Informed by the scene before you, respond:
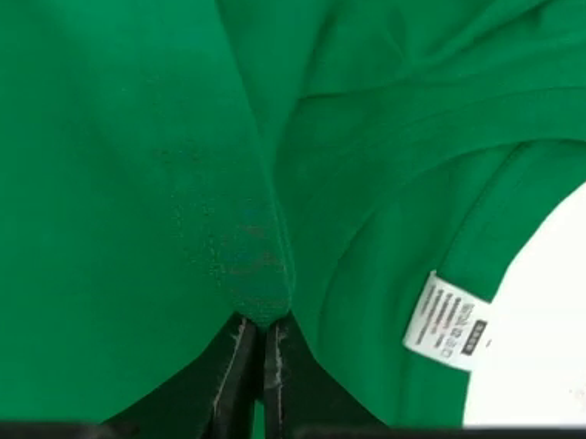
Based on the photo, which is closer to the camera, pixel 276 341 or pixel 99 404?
pixel 276 341

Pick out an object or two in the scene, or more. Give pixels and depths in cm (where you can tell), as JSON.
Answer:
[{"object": "white label", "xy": [446, 318], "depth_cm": 21.8}, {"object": "collar", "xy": [241, 254]}]

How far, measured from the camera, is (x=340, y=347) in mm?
228

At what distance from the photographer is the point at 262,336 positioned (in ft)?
0.41

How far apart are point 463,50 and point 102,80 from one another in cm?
12.8

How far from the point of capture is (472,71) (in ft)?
0.72

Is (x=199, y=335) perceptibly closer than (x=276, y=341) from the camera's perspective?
No

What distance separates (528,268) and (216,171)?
0.12 meters

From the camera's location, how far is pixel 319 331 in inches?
8.96

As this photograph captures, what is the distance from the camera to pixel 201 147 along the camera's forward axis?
21.2 cm

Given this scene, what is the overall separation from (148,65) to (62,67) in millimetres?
34

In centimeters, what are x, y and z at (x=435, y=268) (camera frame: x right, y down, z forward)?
(5.3, 1.9, 22.5)

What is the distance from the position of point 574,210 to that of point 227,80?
0.14 meters

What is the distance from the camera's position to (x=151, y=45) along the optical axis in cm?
21.4

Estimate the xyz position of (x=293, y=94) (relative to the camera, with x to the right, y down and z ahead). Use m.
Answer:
(0.000, -0.044, 0.219)

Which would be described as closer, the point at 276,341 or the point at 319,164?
the point at 276,341

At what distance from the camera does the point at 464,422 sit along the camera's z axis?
0.23 meters

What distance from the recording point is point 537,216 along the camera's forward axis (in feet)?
0.73
